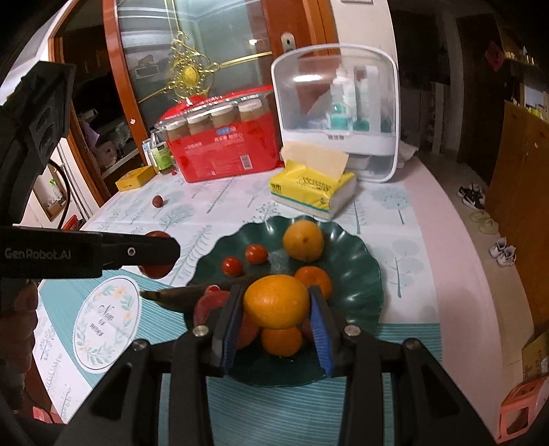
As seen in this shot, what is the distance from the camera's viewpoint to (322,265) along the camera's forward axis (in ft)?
0.889

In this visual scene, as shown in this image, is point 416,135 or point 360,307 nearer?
point 360,307

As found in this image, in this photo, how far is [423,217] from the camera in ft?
1.011

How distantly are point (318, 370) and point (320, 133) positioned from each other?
15.22 inches

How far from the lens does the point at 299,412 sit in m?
0.148

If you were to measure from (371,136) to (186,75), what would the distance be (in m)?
0.642

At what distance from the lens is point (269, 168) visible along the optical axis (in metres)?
0.523

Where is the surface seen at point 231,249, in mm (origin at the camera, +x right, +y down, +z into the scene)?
(-66, 20, 310)

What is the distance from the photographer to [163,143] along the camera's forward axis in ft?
2.098

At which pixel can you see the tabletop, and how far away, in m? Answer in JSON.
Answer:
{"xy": [223, 196], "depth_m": 0.474}

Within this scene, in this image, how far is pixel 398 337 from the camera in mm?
183

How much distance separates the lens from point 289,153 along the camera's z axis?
38.0cm

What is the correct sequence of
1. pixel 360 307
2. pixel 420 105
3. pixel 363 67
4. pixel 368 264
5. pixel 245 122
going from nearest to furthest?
pixel 360 307, pixel 368 264, pixel 363 67, pixel 245 122, pixel 420 105

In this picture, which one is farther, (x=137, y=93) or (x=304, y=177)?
(x=137, y=93)

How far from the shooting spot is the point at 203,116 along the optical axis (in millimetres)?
427

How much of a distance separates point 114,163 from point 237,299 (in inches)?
73.00

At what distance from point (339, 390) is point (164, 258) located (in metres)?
0.196

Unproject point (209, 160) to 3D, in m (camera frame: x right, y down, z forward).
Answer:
(-0.172, -0.197, 0.504)

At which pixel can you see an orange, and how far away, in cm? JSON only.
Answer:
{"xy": [276, 301], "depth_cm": 10.1}
